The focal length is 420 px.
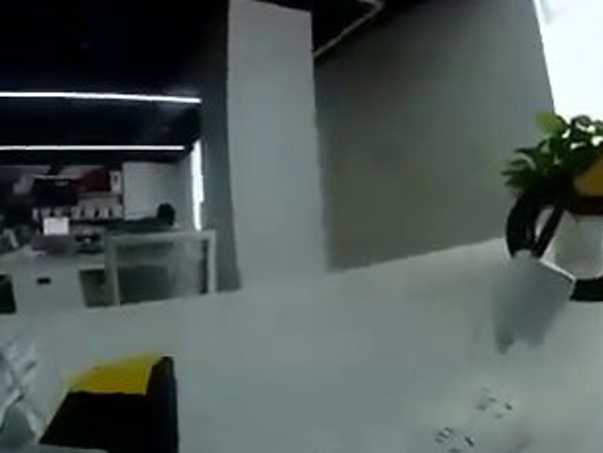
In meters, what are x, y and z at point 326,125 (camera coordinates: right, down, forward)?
(0.209, -0.899, 3.631)

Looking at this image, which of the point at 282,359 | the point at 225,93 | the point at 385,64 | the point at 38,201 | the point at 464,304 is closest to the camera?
the point at 282,359

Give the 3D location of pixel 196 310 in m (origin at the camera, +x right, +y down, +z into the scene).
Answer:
(-0.206, 0.162, 0.778)

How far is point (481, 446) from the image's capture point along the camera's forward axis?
0.652 ft

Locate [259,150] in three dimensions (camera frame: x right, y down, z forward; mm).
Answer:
(-286, -489, 2711)

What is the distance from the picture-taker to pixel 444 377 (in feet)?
1.16

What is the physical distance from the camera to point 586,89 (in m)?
1.81

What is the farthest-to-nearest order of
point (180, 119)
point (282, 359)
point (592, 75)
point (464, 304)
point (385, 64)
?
point (180, 119) > point (385, 64) > point (592, 75) > point (464, 304) > point (282, 359)

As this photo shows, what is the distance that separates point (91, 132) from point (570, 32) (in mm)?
5152

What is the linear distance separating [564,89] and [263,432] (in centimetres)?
240.7

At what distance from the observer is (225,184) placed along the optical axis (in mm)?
2701

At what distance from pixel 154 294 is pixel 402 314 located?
1133mm

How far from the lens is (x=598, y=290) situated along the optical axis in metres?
0.18

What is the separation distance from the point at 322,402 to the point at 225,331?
30.2 cm

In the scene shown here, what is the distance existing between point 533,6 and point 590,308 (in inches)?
89.89

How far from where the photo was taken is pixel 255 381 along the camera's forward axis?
41.0 cm

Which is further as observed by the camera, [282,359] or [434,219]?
[434,219]

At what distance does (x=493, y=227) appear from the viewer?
2379mm

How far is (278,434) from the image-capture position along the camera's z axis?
29.6 centimetres

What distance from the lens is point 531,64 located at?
2.02 metres

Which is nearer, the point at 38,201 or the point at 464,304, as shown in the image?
the point at 464,304

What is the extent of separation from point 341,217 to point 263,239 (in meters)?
1.02

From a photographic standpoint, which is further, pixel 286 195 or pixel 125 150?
pixel 125 150
